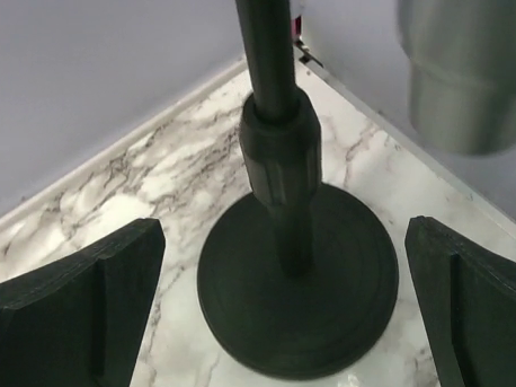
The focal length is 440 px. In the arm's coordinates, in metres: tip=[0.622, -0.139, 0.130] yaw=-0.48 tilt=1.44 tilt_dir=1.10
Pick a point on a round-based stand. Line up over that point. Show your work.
Round-based stand: pixel (302, 327)
Spot straight below the gripper: (299, 307)
Error right in the image ≈ 0.001 m
Error up in the image ≈ -0.009 m
Image right, in the arm's axes = (cos(yaw), sin(yaw)) = (cos(-0.48), sin(-0.48)) = (0.887, -0.462)
Image up, in the arm's axes = (-sin(yaw), cos(yaw)) = (0.462, 0.887)
Move = error right * image right + error up * image up = 0.001 * (0.887, -0.462) + (-0.009) * (0.462, 0.887) = (-0.003, -0.008) m
Goal = tip + move = (0.622, -0.139) + (-0.003, -0.008) = (0.619, -0.147) m
Length of the move = sqrt((-0.003)^2 + (-0.008)^2) = 0.009 m
Already lined up (within 0.02 m)? 0.009 < 0.02, so yes
